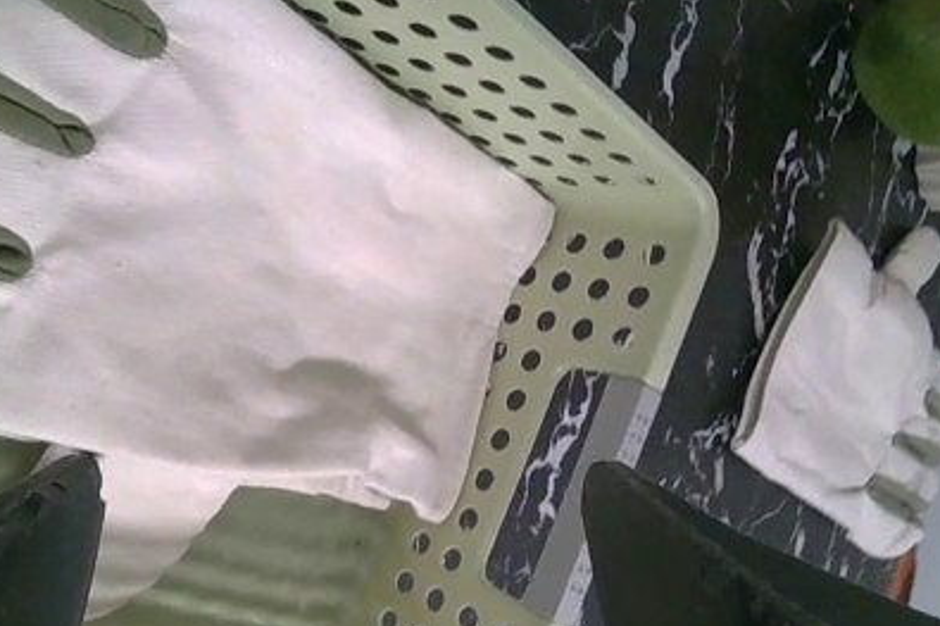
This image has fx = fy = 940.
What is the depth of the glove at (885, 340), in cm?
57.0
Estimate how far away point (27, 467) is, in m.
0.256
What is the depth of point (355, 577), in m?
0.342
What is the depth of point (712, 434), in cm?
47.1
